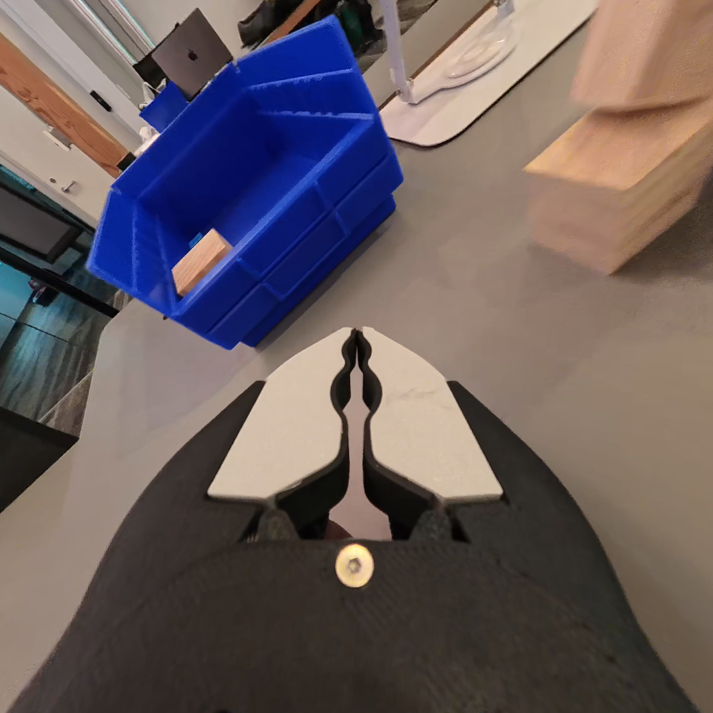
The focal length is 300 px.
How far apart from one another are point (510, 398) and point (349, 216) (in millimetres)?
178

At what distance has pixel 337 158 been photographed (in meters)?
0.211

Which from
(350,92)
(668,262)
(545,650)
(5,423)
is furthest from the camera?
(5,423)

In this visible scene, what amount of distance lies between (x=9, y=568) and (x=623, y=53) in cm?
95.8

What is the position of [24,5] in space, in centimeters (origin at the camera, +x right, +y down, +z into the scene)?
(-242.2, -256.3, 220.5)

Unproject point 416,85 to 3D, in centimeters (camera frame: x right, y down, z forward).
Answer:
(7.3, -33.3, 37.0)

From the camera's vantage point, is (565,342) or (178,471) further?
(565,342)

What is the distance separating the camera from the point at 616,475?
0.120 metres

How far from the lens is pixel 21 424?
634 millimetres

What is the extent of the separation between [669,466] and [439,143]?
0.303 m

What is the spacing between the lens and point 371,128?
0.210 m

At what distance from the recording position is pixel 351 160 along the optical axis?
0.216 metres

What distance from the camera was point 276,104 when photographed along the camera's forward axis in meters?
0.331

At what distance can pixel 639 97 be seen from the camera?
0.389ft

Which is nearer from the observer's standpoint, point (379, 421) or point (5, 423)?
point (379, 421)

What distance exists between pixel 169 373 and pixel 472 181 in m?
0.359

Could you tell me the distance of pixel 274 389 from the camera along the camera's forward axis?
0.091 metres

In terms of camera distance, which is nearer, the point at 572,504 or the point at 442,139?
the point at 572,504

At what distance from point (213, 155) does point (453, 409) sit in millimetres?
473

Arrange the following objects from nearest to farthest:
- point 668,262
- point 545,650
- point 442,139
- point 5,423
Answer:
point 545,650 < point 668,262 < point 442,139 < point 5,423

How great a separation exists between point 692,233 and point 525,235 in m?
0.074

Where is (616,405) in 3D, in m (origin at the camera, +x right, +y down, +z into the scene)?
(0.111, 0.021, 0.130)

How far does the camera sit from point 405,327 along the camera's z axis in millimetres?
207
